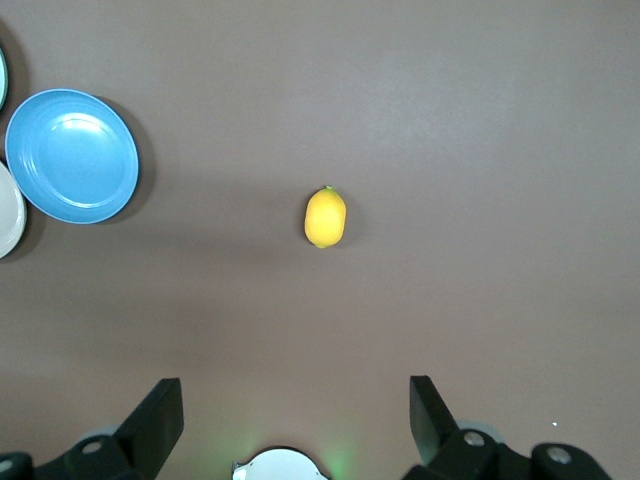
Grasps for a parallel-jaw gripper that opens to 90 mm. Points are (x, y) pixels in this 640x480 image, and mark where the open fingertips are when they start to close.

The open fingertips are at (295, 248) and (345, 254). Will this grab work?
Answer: No

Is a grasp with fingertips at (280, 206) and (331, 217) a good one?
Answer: No

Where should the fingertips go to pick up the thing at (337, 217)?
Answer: [[299, 217], [351, 217]]

